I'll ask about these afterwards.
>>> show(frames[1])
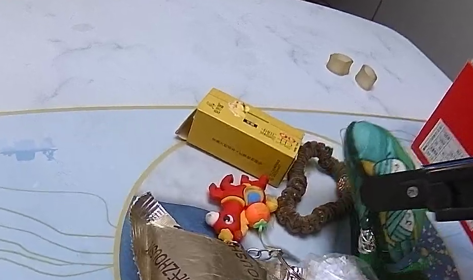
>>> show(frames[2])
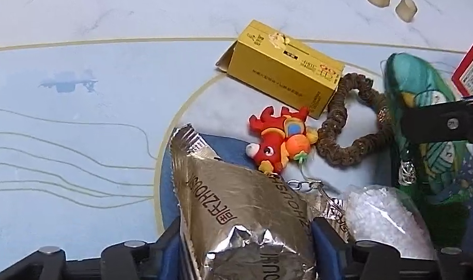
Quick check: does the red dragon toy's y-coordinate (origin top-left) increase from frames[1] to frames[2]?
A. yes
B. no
B
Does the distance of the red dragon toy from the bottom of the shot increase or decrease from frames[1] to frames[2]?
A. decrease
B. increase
B
